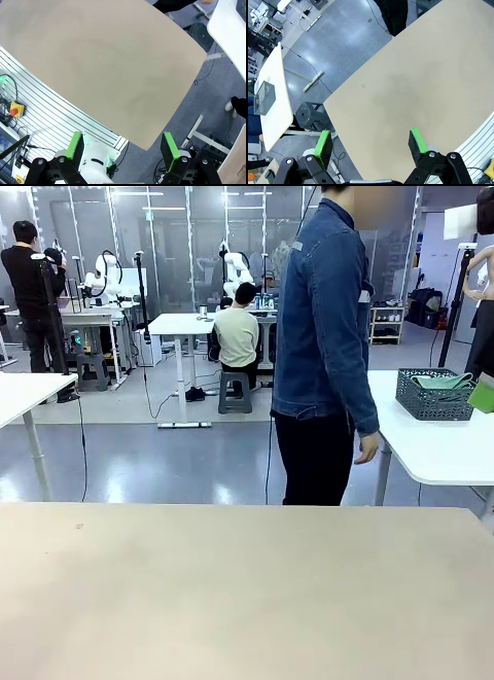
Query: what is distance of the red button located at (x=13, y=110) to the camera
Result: 55.6 centimeters
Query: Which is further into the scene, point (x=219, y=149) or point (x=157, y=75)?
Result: point (x=219, y=149)
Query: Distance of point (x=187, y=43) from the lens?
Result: 61.3 centimeters
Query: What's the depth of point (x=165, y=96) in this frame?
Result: 61.5 centimeters
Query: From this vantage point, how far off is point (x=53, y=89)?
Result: 54.6 centimeters
